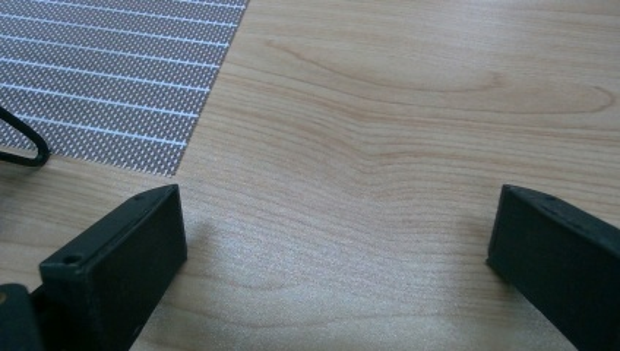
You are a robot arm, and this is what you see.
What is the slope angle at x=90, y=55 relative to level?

0°

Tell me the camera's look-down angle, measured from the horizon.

64°

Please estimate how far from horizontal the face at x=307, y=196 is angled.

0°

